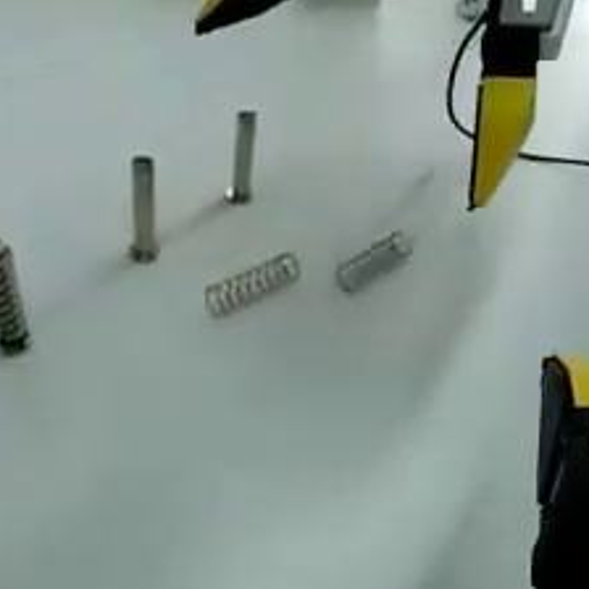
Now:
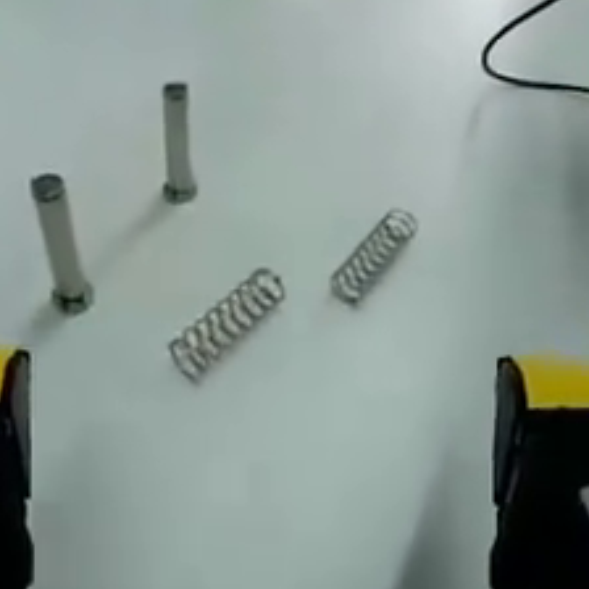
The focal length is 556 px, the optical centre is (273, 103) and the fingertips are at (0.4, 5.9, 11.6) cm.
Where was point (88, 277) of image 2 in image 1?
[157, 240]
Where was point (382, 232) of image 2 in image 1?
[386, 246]
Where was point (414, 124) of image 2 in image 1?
[441, 170]
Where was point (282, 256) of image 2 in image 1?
[304, 248]
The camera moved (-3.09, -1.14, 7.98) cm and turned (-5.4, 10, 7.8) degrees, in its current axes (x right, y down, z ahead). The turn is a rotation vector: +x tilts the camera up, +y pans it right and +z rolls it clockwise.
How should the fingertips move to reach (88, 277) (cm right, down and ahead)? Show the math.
Match in image 1: (157, 240)
Lens distortion: too large to triangulate
Estimated depth ≈ 21.3 cm
Right of the camera ≈ -7.7 cm
Down from the camera ≈ 7.2 cm
Offset = (right, down, depth) − fingertips = (-7.7, 7.2, 21.3) − (0.4, 5.9, 11.6) = (-8.1, 1.3, 9.7) cm
Would closing now pinch that exact spot? no
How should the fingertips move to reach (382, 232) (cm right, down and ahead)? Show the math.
Match in image 1: (386, 246)
Lens distortion: small
Without the rotation = (386, 246) rotated by (5.4, -10, -7.8) degrees = (301, 179)
Disparity in x = 301 − 382 = -81 px
Pixels from centre = 301 − 273 = 28 px
Depth = (focal length × move right − pixels from centre × move ahead) / disparity = (556 × (-3.09) − 28 × 7.98) / (-81) = (-1718.04 − 223.44) / (-81) = -1941.48 / (-81) = 24.0 cm
Right of the camera ≈ 4.9 cm
Down from the camera ≈ 5.8 cm
Offset = (right, down, depth) − fingertips = (4.9, 5.8, 24.0) − (0.4, 5.9, 11.6) = (4.5, -0.1, 12.4) cm
Would closing now pinch that exact spot? no
